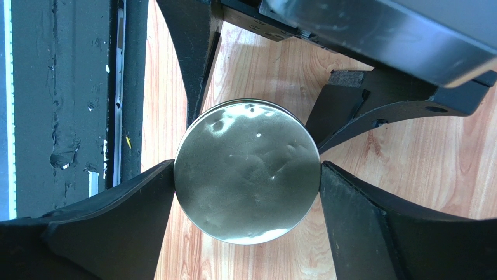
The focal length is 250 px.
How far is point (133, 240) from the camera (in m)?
0.095
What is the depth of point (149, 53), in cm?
22.9
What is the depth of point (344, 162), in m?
0.197
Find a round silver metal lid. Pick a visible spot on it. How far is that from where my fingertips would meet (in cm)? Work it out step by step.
Where the fingertips would meet: at (244, 168), depth ≈ 14.9 cm
Round silver metal lid: at (247, 163), depth ≈ 13.4 cm
Forward = object depth - fingertip depth = 13.4 - 14.9 = -1.5 cm
Right of the fingertips ≈ 0.2 cm
Down from the fingertips ≈ -0.4 cm
Distance = sqrt(forward^2 + right^2 + down^2) = sqrt((-1.5)^2 + 0.2^2 + (-0.4)^2) = 1.6 cm
